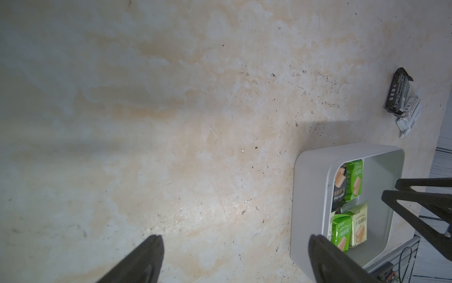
Depth-wise, along the approach, the green packet near [350, 192] lies in front of the fingers by 5.6 in.
Pointing the fingers straight at the black packet near [396, 100] calls for a shift of 12.6 in right and 0.9 in up.
Lining my fingers up with the green packet near [350, 192] takes a sideways move of 8.2 in right.
The approach-axis offset between the TCP and the black packet near [396, 100] is 9.5 in.
